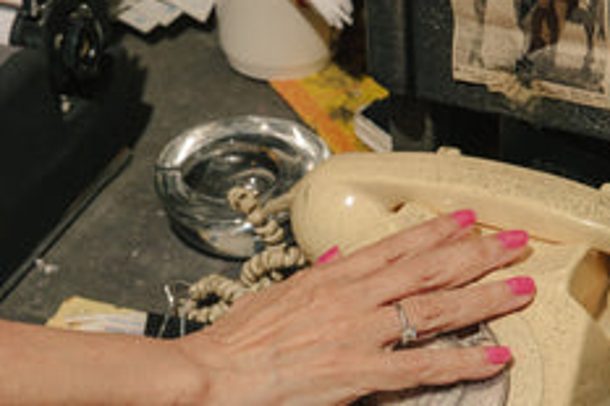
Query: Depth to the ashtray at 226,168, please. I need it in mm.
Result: Close to 1271mm.
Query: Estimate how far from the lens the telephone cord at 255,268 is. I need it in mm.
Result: 1162mm or so.
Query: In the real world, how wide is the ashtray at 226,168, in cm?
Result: Close to 10.3cm.
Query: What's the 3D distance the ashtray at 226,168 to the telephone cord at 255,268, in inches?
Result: Approximately 5.0in.
